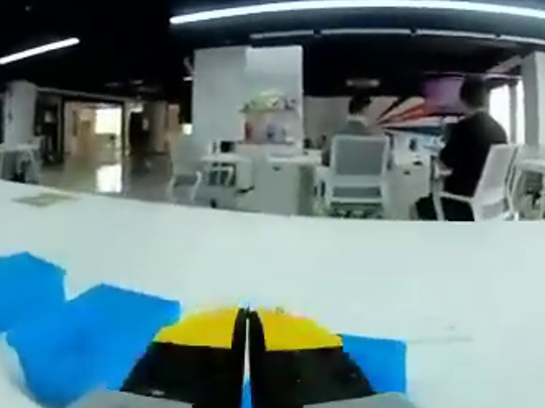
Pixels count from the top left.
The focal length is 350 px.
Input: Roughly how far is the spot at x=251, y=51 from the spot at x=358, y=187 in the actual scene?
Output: 234.8 centimetres.
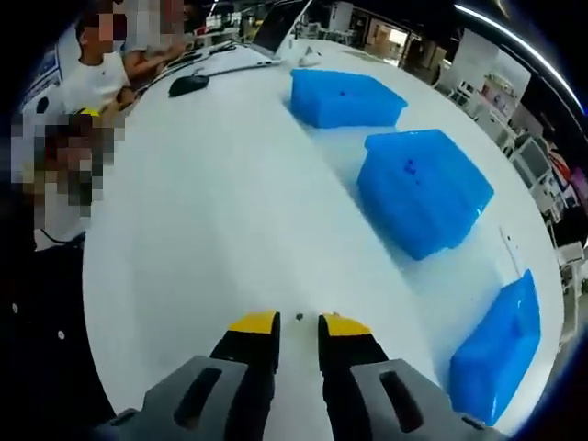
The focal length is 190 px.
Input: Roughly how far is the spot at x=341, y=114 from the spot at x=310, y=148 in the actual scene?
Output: 7.6 centimetres.
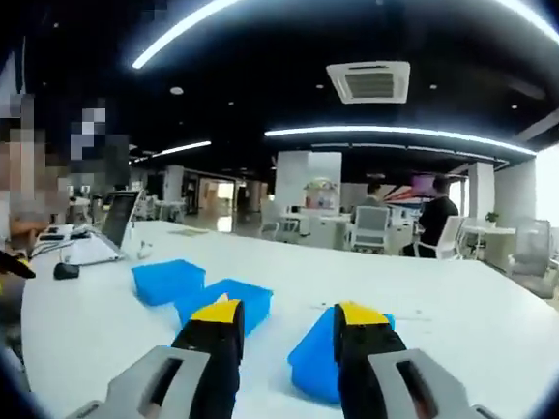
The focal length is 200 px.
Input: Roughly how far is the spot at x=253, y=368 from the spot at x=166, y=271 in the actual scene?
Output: 36.6 centimetres.
